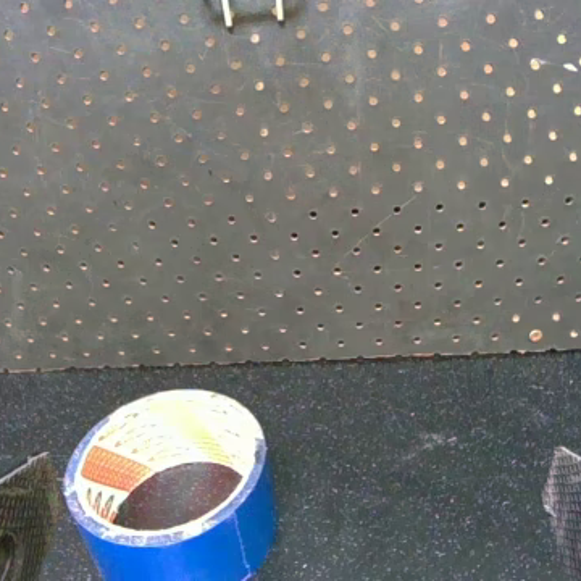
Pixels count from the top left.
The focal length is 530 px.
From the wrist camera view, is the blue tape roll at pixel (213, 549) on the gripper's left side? Yep.
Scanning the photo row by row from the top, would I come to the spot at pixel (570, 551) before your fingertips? Nope.
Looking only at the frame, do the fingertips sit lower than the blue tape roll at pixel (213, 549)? Nope.
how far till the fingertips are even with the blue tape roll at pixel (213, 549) Roughly 0.072 metres.
